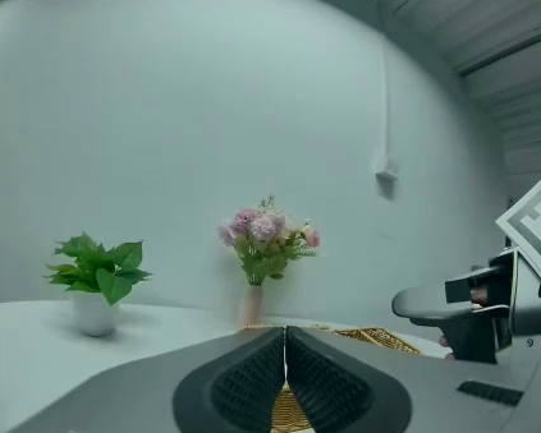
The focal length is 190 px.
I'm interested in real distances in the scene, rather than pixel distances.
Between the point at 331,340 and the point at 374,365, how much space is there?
29mm

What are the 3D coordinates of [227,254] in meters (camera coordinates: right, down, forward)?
(-0.128, 0.111, 0.552)

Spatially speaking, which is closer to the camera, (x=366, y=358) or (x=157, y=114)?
(x=366, y=358)

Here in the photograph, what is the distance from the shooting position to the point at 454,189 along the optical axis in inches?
35.17

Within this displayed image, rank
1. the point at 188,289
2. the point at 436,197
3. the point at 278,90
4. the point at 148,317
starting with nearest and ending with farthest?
the point at 148,317 < the point at 188,289 < the point at 278,90 < the point at 436,197

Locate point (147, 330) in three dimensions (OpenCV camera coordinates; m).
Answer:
(-0.285, 0.252, 0.359)

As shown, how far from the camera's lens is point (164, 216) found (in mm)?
515

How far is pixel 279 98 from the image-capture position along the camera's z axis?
2.062 feet

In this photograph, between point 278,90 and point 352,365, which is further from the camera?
point 278,90

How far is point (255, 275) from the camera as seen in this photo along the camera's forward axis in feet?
1.460

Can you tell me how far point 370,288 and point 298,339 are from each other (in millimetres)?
734

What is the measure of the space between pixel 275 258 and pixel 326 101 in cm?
63.0

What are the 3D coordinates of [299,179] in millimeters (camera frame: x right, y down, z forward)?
(95, -123, 627)

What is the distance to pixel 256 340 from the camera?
8.6 centimetres

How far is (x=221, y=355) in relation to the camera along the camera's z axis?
0.069 m

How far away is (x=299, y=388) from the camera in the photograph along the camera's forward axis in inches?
3.13

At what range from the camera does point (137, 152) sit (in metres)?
0.504

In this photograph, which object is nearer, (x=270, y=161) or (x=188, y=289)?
(x=188, y=289)

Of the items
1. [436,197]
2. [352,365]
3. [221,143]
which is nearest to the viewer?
[352,365]

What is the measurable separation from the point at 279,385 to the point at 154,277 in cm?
53.2

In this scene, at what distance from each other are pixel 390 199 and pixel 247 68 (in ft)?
2.476

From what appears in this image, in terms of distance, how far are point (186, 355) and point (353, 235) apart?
2.263 feet

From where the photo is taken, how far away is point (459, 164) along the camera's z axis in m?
0.940
